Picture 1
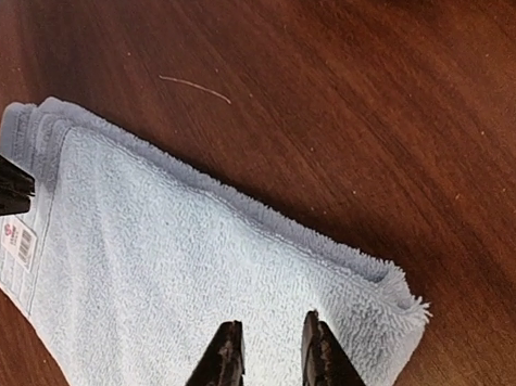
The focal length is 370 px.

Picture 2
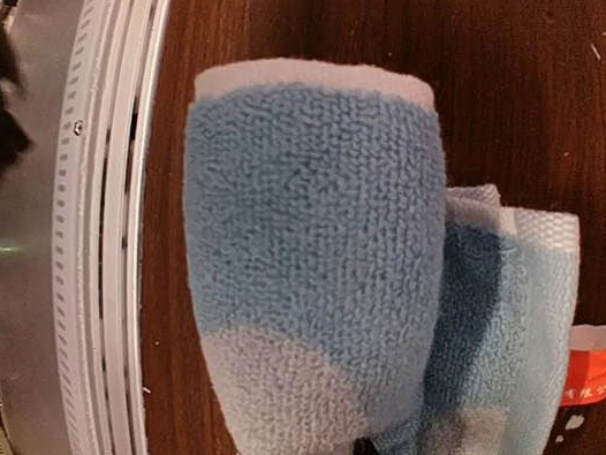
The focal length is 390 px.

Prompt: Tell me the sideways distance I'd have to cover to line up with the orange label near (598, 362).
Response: Right 6.7 centimeters.

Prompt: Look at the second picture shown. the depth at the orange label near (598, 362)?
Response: 7.0 centimeters.

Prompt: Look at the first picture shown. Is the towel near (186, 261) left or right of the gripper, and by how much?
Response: Left 4.0 centimeters.

